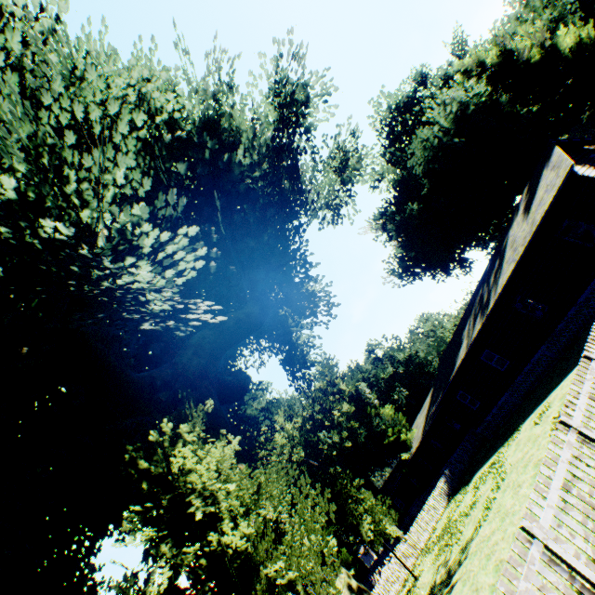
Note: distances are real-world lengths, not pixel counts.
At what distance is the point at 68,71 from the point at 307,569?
60.9ft

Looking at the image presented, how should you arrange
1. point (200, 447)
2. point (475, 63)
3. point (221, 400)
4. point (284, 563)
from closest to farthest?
1. point (284, 563)
2. point (200, 447)
3. point (221, 400)
4. point (475, 63)

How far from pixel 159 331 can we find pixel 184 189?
44.5 feet

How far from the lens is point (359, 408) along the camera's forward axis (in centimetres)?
4312

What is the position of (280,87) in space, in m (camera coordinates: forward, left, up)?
(20.95, 1.21, 14.77)

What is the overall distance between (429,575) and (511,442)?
27.1ft

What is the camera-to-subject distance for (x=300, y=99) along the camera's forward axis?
23.5m

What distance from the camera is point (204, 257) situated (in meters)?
16.6

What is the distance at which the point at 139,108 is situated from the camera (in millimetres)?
14328

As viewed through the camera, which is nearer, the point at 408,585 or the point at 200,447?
the point at 200,447

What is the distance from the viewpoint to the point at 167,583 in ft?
16.0

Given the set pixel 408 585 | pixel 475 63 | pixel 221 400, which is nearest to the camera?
pixel 221 400

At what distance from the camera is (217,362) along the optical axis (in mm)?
15875

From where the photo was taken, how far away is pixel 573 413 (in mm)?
6055

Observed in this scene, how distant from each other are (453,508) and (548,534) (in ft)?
68.5

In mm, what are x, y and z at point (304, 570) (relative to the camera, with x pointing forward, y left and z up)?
(5074, -119, -4654)

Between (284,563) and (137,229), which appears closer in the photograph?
(284,563)

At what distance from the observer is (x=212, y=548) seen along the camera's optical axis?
16.9 ft

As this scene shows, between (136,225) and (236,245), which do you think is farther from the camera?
(236,245)

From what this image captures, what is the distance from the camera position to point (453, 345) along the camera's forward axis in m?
26.8

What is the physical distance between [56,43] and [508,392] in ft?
102

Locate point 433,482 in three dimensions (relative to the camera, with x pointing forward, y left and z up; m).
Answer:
(38.44, -17.60, -23.84)

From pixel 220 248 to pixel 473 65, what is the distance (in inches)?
978
